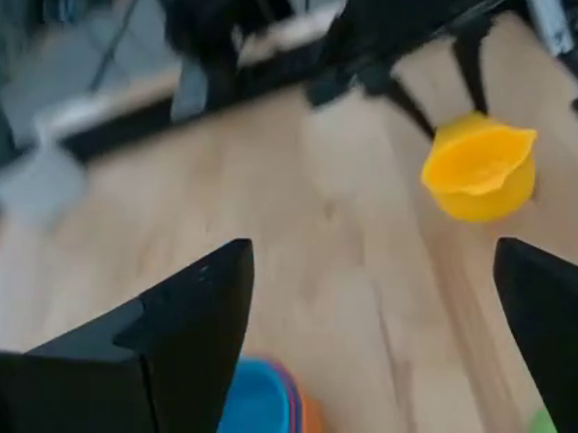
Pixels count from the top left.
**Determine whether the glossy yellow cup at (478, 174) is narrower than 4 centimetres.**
no

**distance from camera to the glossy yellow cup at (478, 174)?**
about 30.0 centimetres

